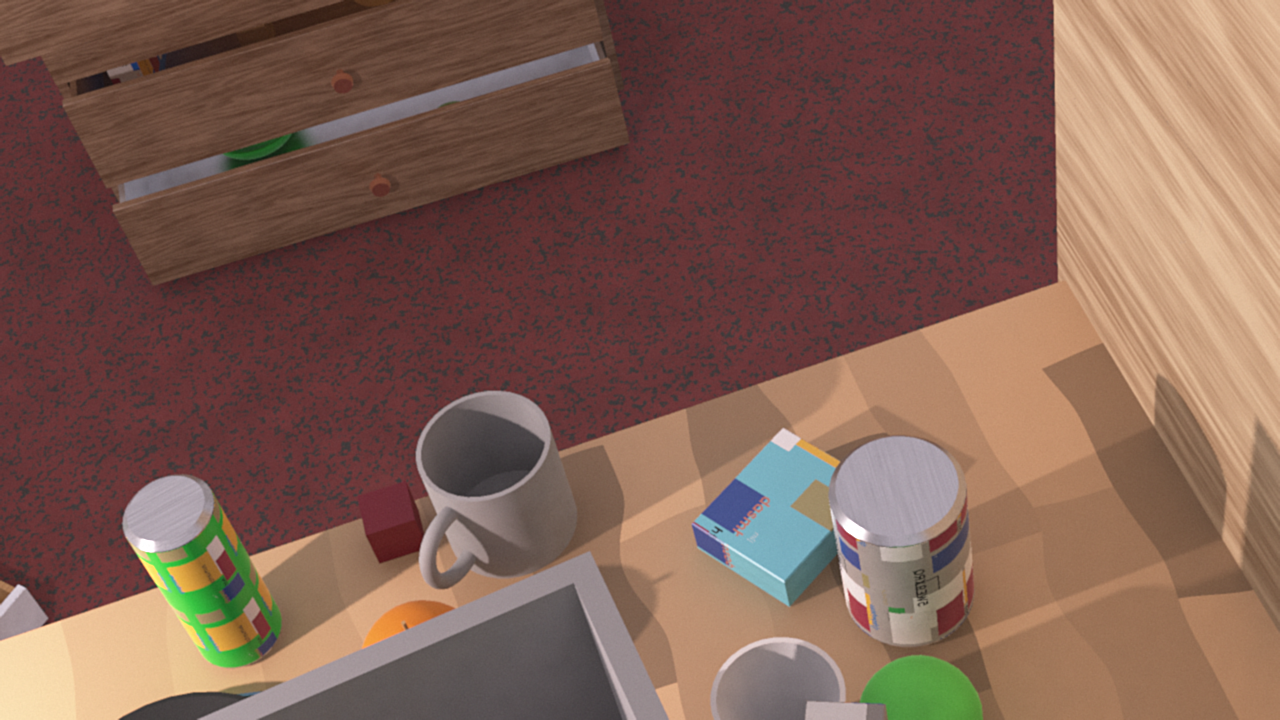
- the can at pixel (203,570) z-depth: 1.127 m.
- Euclidean distance the can at pixel (203,570) to the block at pixel (391,522): 0.132 m.
- distance camera to the block at pixel (391,522): 1.216 m.
- distance between the spot at pixel (921,698) and the box at pixel (774,518): 0.172 m.
- the box at pixel (774,518) camera distance: 1.175 m.
